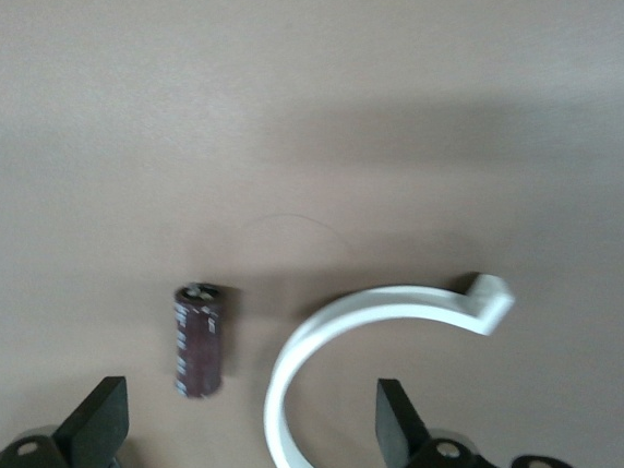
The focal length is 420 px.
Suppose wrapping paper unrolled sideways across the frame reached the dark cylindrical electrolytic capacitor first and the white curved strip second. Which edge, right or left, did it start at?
left
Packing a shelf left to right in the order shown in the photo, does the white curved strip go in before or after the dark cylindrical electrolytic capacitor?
after
